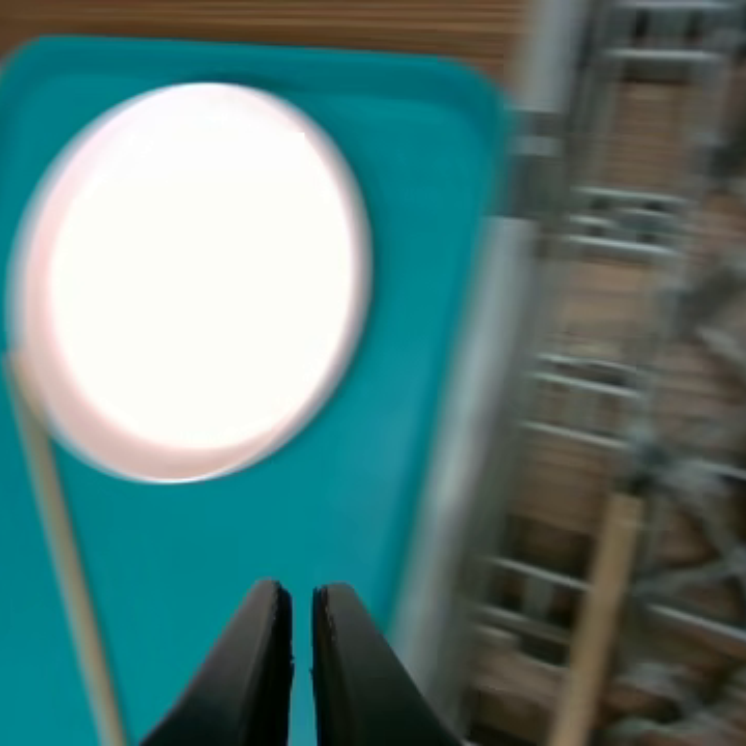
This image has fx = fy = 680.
If the gripper moved right, as seen from its wrist camera, would that carry it toward the chopstick at x=30, y=417? Answer: no
Which of the image's two halves, left or right, should you print if you want the chopstick at x=30, y=417 out of the print? Answer: right
